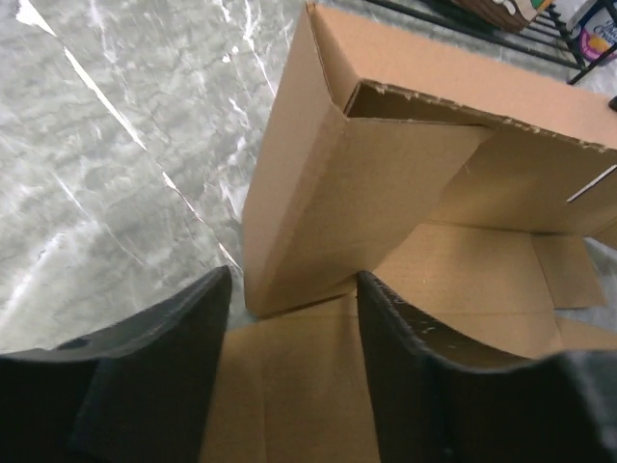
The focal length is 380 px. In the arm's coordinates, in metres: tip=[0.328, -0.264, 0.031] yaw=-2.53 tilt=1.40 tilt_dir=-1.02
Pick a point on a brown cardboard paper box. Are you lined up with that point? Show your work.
Brown cardboard paper box: pixel (408, 164)
Where the gripper would land, going straight down: (292, 278)
Gap right in the picture ≈ 0.010 m
Gap up in the picture ≈ 0.007 m
Picture right, in the arm's axes = (cos(yaw), sin(yaw)) = (cos(-2.53), sin(-2.53)) = (-0.819, -0.574)
Picture up, in the arm's axes = (-sin(yaw), cos(yaw)) = (0.574, -0.819)
Move = gap right × picture right + gap up × picture up = 0.010 × (-0.819, -0.574) + 0.007 × (0.574, -0.819) = (-0.004, -0.011) m
New position = tip + move = (0.328, -0.264) + (-0.004, -0.011) = (0.324, -0.275) m
Distance to move = √((-0.004)² + (-0.011)²) = 0.012 m
Lined up (within 0.02 m)? 0.012 < 0.02, so yes
